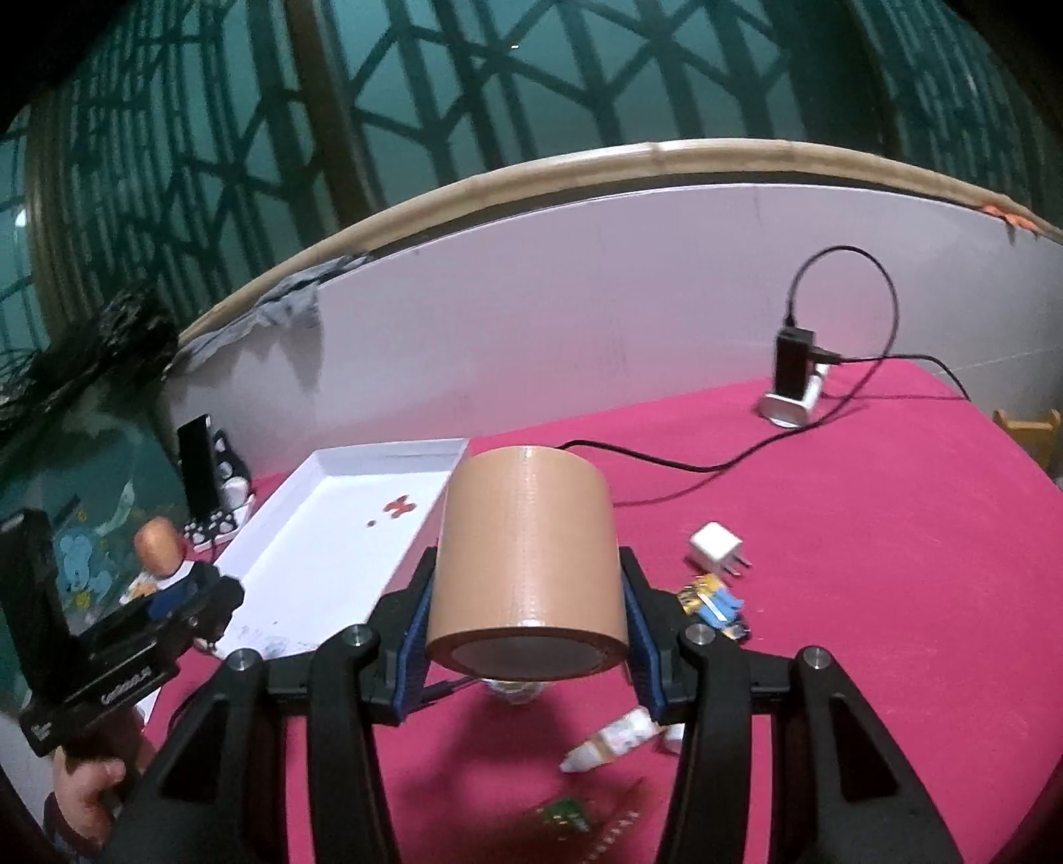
<question>To pick up the tan tape roll seen at (525,565), how wide is it across? A rough figure will do.</question>
<answer>I'd put it at 43 mm.</answer>
<question>Which is nearer to us in this shot, the tan tape roll seen at (525,565) or the red tabletop seen at (864,565)?</question>
<answer>The tan tape roll.</answer>
